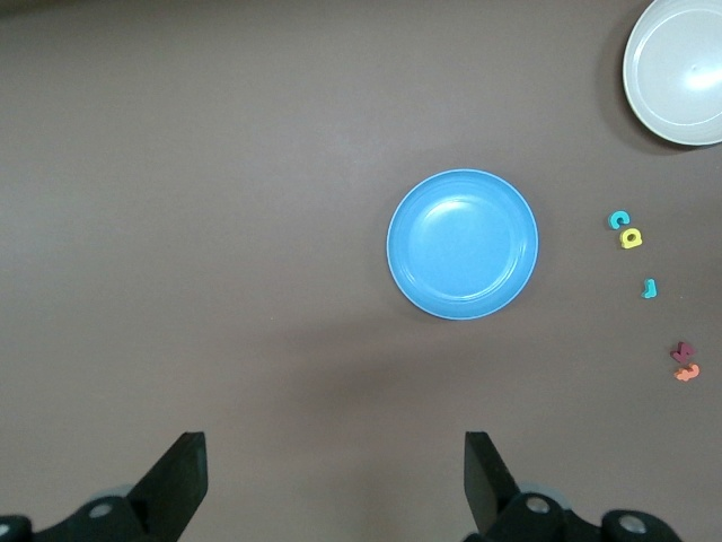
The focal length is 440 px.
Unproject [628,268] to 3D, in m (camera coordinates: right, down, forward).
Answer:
(0.360, -0.011, 0.590)

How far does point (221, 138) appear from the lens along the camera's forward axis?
0.585 m

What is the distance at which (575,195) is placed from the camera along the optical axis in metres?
0.580

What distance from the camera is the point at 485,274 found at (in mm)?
592

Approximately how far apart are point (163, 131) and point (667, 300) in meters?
0.725

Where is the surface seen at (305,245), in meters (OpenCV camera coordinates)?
(-0.081, -0.042, 0.601)

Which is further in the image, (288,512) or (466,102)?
(288,512)

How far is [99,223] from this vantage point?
607 millimetres

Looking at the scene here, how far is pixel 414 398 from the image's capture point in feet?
2.052

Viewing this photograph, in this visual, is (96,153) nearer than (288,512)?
Yes

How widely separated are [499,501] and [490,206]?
1.660 feet

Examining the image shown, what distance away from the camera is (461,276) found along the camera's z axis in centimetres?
59.4

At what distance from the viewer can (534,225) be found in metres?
0.564

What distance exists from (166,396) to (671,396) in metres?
0.726

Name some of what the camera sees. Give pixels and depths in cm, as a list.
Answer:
- blue plate (463, 244): 58.8 cm
- beige-white plate (677, 68): 54.7 cm

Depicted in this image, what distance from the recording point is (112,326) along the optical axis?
62.7 centimetres

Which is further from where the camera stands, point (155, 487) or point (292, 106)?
point (292, 106)

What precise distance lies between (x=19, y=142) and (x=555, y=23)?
73.1cm
